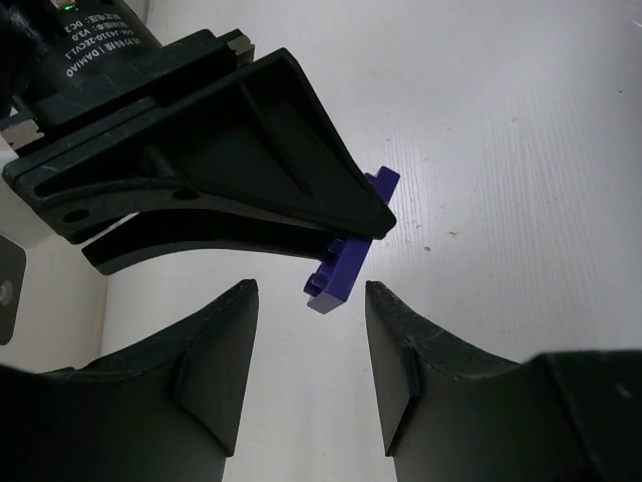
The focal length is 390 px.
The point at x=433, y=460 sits 66 mm from the camera.
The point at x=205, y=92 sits 133 mm from the camera.
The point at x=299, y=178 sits 148 mm from the camera.
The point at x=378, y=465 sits 354 mm from the camera.
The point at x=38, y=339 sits 524 mm from the camera.
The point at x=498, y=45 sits 388 mm from the camera.
